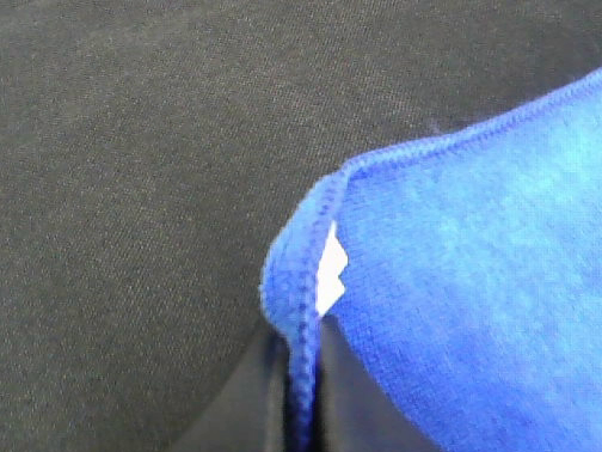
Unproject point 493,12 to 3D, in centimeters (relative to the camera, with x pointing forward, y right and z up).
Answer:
(31.2, 10.2, 11.3)

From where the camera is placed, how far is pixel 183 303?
0.792 feet

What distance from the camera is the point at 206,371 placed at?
22.5 cm

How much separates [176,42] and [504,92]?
0.177 meters

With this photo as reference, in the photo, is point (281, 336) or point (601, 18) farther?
point (601, 18)

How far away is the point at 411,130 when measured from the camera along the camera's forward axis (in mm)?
275

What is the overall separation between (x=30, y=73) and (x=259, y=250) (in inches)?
7.09

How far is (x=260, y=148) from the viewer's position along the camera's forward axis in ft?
0.920

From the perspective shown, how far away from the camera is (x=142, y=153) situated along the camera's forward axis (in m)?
0.286

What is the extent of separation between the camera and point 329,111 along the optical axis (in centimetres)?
28.8

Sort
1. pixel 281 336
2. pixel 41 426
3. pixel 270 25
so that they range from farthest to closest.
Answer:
1. pixel 270 25
2. pixel 41 426
3. pixel 281 336

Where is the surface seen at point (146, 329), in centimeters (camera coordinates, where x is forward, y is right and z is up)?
(23.7, -6.2, -4.1)

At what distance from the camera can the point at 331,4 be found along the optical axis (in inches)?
12.94

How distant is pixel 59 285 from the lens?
0.254 meters

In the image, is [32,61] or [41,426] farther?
[32,61]

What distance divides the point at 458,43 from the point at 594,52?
0.064 m

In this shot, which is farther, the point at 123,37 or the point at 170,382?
the point at 123,37

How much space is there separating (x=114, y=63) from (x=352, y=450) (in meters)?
0.296

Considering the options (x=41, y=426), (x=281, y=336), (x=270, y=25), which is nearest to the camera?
(x=281, y=336)

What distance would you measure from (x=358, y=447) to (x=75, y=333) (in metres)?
0.194

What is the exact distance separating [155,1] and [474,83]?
0.627 feet

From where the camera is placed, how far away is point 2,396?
0.754 feet

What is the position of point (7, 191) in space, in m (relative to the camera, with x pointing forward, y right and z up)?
(0.283, -0.141, 0.016)
